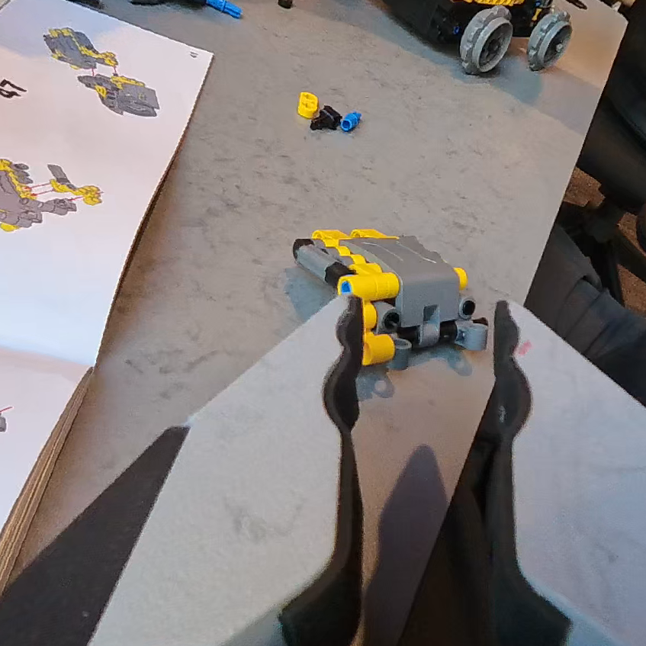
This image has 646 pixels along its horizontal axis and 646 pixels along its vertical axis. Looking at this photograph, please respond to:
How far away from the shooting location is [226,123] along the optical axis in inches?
9.98

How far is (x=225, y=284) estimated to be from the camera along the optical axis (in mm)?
192

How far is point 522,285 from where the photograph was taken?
239 mm

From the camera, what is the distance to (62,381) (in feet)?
0.471

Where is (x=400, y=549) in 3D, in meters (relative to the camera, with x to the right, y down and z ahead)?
(0.020, 0.056, 0.146)

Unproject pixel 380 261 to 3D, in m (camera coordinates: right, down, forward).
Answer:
(0.019, -0.018, 0.186)

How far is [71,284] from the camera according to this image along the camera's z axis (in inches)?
6.37

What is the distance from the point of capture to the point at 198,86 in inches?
10.38

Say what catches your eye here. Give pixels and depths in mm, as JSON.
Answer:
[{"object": "grey table", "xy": [412, 169], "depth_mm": 275}]

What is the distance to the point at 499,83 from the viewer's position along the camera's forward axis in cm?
38.4

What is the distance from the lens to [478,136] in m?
0.321
